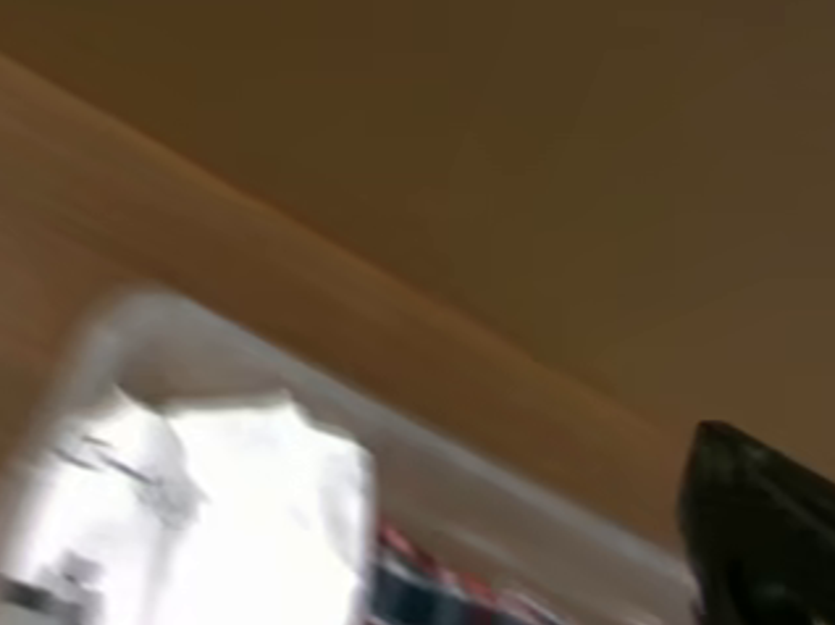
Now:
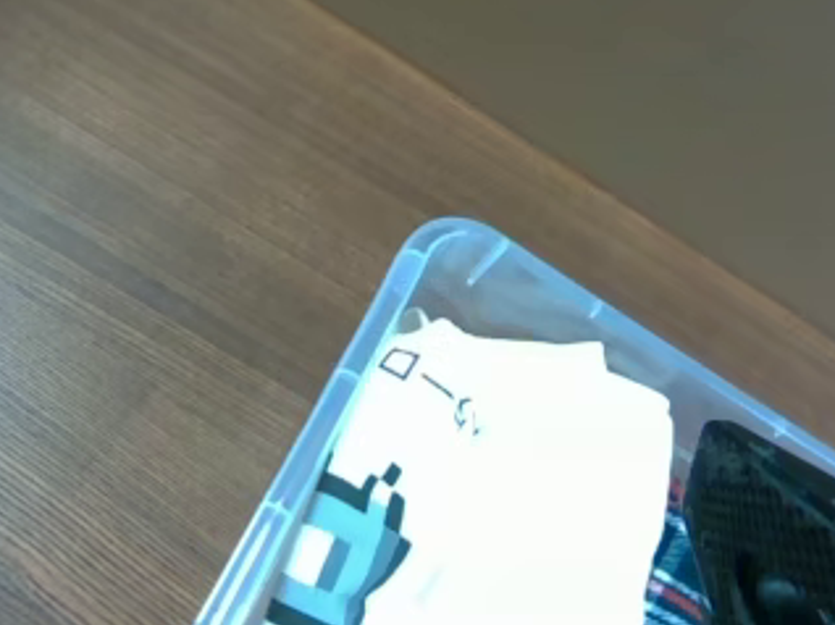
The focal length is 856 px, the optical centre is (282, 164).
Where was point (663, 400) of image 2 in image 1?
[363, 452]
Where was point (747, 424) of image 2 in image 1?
[440, 462]
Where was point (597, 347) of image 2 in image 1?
[291, 406]
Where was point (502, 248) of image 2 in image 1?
[194, 316]
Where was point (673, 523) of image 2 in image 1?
[383, 565]
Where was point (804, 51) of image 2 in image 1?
[486, 105]
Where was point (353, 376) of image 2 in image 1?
[37, 473]
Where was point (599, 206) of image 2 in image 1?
[333, 258]
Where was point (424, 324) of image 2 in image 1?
[112, 409]
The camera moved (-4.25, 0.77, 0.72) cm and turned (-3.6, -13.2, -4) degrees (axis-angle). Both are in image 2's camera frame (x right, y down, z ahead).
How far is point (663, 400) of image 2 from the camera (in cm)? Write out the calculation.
In image 1: (363, 452)
Lens distortion: small
With the camera's turn undone = (363, 452) rotated by (3.6, 13.2, 4) degrees = (547, 417)
Parallax in x = 547 − 663 = -116 px
Pixels from centre = 547 − 282 = 265 px
Depth = (focal length × move right − pixels from centre × move ahead) / parallax = (856 × (-4.25) − 265 × 0.72) / (-116) = (-3638 − 190.8) / (-116) = -3828.8 / (-116) = 33.0 cm
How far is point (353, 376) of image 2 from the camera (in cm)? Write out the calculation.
In image 1: (37, 473)
Lens distortion: small
With the camera's turn undone = (37, 473) rotated by (3.6, 13.2, 4) degrees = (225, 392)
Parallax in x = 225 − 353 = -128 px
Pixels from centre = 225 − 282 = -57 px
Depth = (focal length × move right − pixels from centre × move ahead) / parallax = (856 × (-4.25) − (-57) × 0.72) / (-128) = (-3638 − (-41.04)) / (-128) = -3596.96 / (-128) = 28.1 cm
